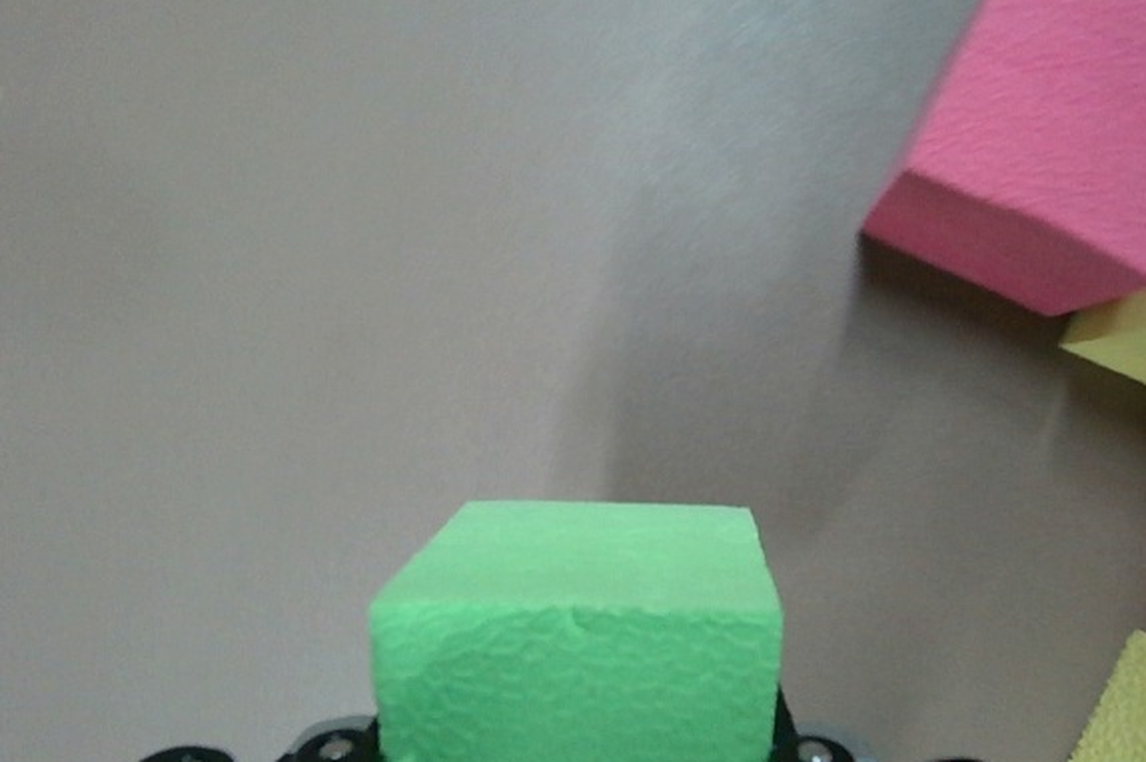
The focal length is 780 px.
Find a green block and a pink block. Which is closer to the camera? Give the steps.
Green block: pixel (579, 655), depth ≈ 10.7 cm
Pink block: pixel (1099, 100), depth ≈ 16.2 cm
Depths: 10.7 < 16.2
Closer: green block
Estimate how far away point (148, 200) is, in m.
0.24
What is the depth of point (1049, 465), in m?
0.22
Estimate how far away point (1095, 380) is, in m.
0.22
